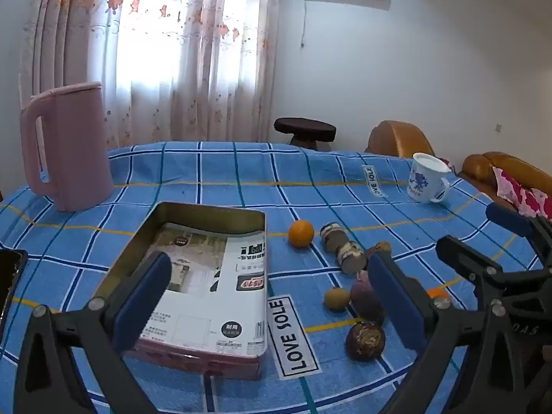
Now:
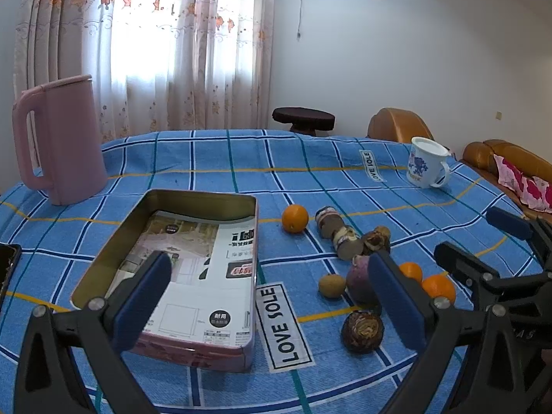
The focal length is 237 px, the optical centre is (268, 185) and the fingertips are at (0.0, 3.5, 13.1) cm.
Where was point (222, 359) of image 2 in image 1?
[235, 367]
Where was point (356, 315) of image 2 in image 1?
[359, 326]
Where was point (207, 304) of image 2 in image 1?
[218, 315]
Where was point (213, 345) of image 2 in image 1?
[224, 354]
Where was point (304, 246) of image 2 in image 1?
[309, 260]
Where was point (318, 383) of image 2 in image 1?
[325, 389]
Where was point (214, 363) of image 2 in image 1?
[227, 371]
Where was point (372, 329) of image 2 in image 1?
[374, 339]
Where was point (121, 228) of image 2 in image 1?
[133, 240]
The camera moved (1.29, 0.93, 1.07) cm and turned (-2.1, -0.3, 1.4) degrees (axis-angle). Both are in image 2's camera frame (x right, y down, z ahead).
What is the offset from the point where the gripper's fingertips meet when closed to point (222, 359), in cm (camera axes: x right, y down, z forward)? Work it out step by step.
Same point in image 1: (235, 367)
Lens distortion: too large to triangulate
Estimated depth: about 12.5 cm
Right of the camera: about -3.1 cm
Down from the camera: about 11.6 cm
Offset = (right, down, depth) - fingertips = (-3.1, 11.6, 12.5) - (0.0, 3.5, 13.1) = (-3.1, 8.1, -0.6) cm
Between the fingers? no
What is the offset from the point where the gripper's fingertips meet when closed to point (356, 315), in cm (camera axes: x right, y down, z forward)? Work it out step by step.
Same point in image 1: (359, 326)
Lens distortion: too large to triangulate
Estimated depth: about 17.3 cm
Right of the camera: about 7.6 cm
Down from the camera: about 11.3 cm
Offset = (right, down, depth) - fingertips = (7.6, 11.3, 17.3) - (0.0, 3.5, 13.1) = (7.6, 7.8, 4.2) cm
Between the fingers? no
